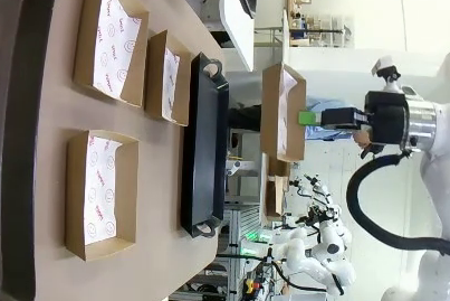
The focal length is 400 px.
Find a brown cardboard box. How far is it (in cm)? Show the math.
Location: (126, 153)
Opposite edges: (102, 131), (102, 257)
Span in pixels = 257 - 131 = 126 px
Real span: about 15.7 cm
Distance from the camera = focal length * real span / span in pixels = 400 * 15.7 / 126 = 49.8 cm
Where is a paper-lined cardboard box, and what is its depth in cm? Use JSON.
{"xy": [109, 64], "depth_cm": 49.2}
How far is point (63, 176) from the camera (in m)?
0.425
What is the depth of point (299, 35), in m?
4.543
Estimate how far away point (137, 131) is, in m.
0.621
